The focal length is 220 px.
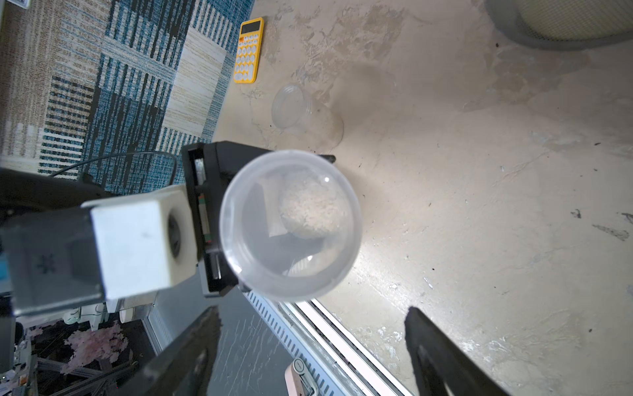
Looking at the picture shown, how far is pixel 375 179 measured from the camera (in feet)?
1.21

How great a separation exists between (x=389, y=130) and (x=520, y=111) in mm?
157

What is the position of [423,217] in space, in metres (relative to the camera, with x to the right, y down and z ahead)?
(0.161, 0.029, 0.324)

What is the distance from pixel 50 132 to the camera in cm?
47.5

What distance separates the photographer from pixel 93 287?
71 mm

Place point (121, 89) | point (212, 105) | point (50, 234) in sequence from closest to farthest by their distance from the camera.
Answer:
point (50, 234)
point (121, 89)
point (212, 105)

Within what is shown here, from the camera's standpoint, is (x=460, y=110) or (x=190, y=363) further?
(x=460, y=110)

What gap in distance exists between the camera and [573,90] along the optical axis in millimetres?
246

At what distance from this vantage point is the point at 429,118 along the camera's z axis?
1.072 feet

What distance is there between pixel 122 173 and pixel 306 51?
565 mm

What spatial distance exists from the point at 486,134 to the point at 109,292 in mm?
376

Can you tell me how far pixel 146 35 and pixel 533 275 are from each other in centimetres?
81.9

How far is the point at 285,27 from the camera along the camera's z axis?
1.664 ft

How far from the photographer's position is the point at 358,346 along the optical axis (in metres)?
0.37

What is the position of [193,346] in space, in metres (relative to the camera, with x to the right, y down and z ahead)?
(-0.040, 0.047, 0.075)

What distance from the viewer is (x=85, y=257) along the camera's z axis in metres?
0.07

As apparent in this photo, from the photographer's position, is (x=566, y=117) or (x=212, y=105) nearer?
(x=566, y=117)
